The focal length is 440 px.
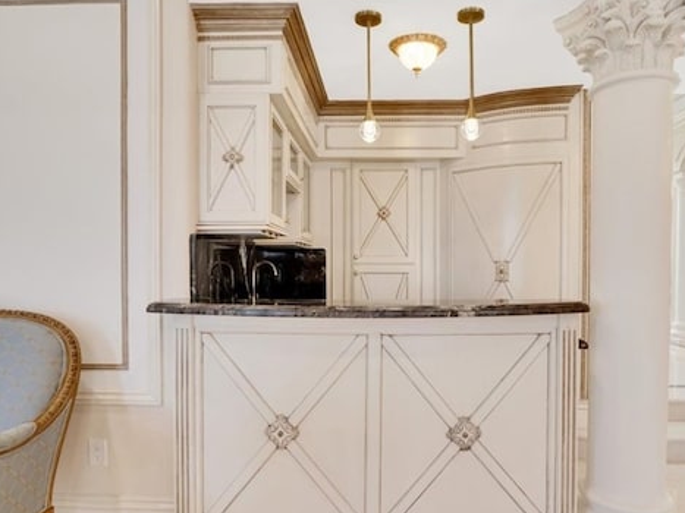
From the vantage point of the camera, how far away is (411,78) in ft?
10.4

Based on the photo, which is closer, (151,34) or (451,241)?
(151,34)

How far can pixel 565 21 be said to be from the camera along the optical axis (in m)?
1.86

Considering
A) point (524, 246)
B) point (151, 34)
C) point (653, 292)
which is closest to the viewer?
point (653, 292)

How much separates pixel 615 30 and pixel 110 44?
2.17 metres

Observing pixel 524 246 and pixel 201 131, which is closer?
pixel 201 131

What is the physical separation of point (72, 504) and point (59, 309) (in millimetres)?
899

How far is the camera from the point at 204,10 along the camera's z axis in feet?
7.13

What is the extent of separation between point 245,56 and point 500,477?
2.21 m

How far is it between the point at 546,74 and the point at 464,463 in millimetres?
2639

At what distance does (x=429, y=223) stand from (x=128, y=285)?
246 centimetres

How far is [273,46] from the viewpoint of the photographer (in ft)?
7.25

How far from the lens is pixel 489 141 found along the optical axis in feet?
11.4

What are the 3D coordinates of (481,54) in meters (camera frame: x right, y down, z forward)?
(0.89, -1.27, 2.77)

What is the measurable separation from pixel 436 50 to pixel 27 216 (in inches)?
87.9

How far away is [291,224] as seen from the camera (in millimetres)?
3081

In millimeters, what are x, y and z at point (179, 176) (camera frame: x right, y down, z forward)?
(-744, -366, 2109)

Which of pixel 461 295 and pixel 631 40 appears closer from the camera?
pixel 631 40

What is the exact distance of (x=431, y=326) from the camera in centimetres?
165

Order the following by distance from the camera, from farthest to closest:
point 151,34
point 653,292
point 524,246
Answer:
1. point 524,246
2. point 151,34
3. point 653,292

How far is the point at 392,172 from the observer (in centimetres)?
381

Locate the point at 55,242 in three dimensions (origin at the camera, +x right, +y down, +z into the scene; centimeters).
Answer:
(-131, -6, 211)

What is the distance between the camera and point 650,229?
164 cm
